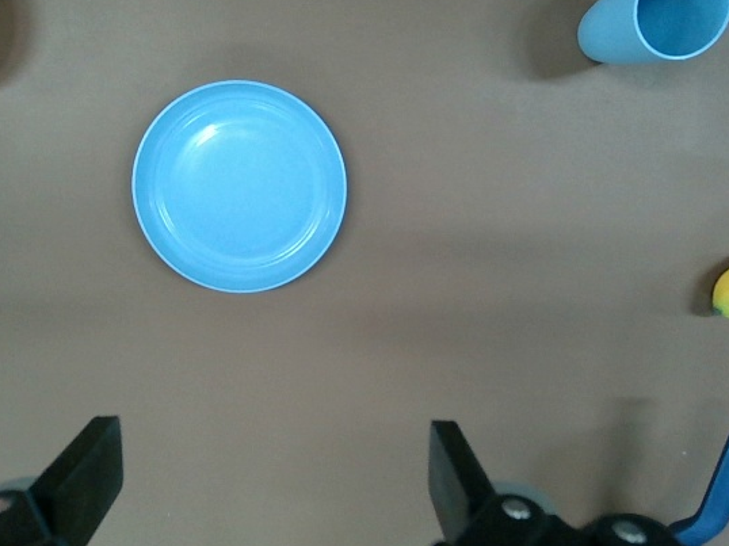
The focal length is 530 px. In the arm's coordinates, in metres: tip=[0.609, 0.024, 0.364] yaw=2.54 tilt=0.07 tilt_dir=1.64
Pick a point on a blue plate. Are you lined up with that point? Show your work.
Blue plate: pixel (240, 186)
Going straight down, the gripper lands at: (284, 241)
Offset right in the picture ≈ -0.042 m
Offset up in the picture ≈ 0.055 m
Picture right, in the arm's axes = (cos(yaw), sin(yaw)) = (cos(2.54), sin(2.54)) = (-0.824, 0.566)
Picture up, in the arm's axes = (-sin(yaw), cos(yaw)) = (-0.566, -0.824)
Move = offset right · picture right + offset up · picture up = -0.042 · (-0.824, 0.566) + 0.055 · (-0.566, -0.824) = (0.003, -0.069) m
Goal = tip + move = (0.609, 0.024) + (0.003, -0.069) = (0.612, -0.045) m
Distance to move = √(0.003² + (-0.069)²) = 0.069 m
Lined up (within 0.02 m)? 0.069 ≥ 0.02, so no
